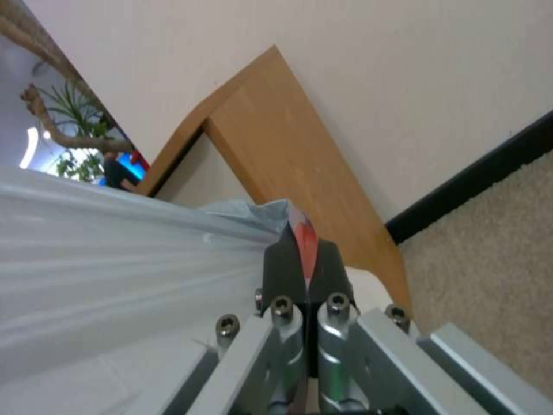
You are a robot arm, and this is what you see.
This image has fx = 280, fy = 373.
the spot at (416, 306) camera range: 22.0 inches
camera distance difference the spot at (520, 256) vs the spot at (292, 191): 4.6 inches
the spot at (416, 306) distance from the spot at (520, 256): 7.2 inches
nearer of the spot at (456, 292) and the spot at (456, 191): the spot at (456, 292)
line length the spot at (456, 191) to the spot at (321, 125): 13.4 inches
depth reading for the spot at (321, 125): 22.5 inches
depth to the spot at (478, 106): 22.0 inches
